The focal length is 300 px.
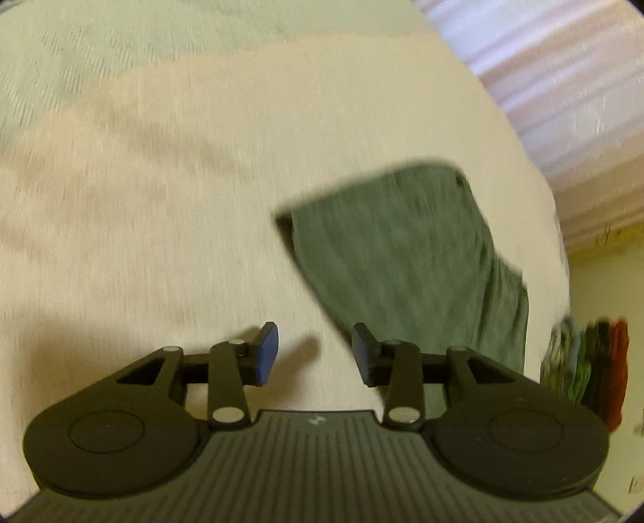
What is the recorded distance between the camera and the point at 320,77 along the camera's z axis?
0.959ft

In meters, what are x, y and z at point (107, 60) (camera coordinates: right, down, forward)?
(-0.159, -0.147, 0.137)

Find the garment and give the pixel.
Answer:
[407,258]

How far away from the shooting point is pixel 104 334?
0.122 meters

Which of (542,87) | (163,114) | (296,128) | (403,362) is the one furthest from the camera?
(542,87)

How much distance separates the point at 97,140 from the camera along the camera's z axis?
0.439ft

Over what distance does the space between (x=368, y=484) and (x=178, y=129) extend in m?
0.216

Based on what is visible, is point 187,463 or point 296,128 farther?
point 296,128

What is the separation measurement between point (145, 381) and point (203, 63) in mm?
241

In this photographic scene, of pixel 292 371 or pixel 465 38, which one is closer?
pixel 292 371

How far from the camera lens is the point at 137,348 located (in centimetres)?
13.3

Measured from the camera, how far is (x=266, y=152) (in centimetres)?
22.0

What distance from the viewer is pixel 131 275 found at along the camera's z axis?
0.460ft

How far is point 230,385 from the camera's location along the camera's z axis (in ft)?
0.250

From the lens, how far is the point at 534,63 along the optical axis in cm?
94.1

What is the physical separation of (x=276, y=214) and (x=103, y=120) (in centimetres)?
14.2

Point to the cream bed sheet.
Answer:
(181, 201)

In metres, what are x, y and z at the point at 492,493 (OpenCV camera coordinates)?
(0.030, 0.041, 0.036)

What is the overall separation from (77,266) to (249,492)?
0.481 feet
